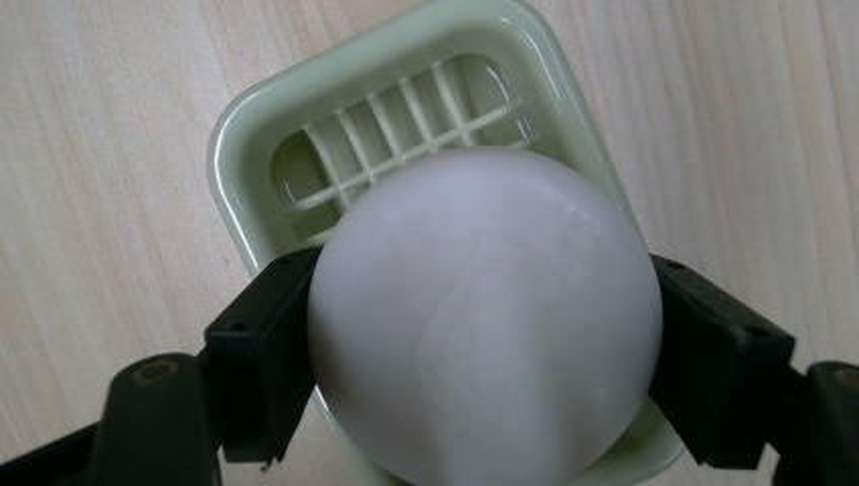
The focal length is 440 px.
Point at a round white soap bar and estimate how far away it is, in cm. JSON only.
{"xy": [485, 325], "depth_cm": 6.6}
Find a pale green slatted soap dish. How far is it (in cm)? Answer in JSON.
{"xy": [452, 79], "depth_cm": 10.9}
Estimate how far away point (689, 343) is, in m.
0.073
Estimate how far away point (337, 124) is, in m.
0.110
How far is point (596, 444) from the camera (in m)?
0.071
